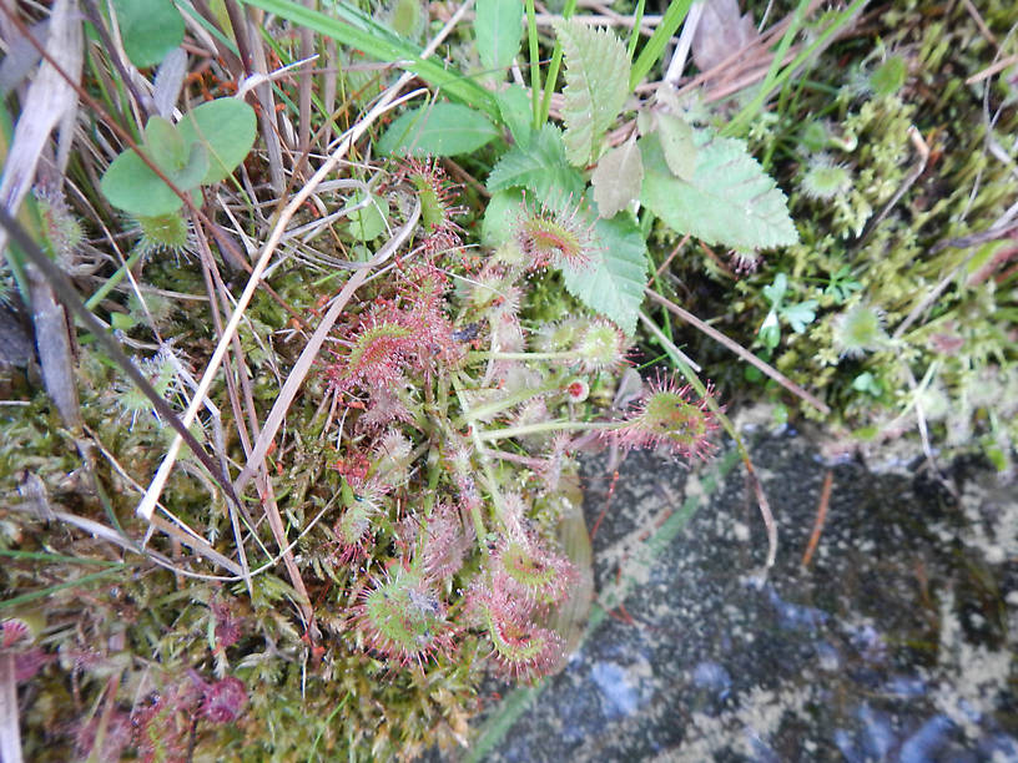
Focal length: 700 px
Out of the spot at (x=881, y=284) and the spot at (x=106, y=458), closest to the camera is the spot at (x=106, y=458).
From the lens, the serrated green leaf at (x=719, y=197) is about 0.098 meters away.
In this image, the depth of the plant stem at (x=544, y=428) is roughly 0.100 meters.
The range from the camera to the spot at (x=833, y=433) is 0.118 meters.
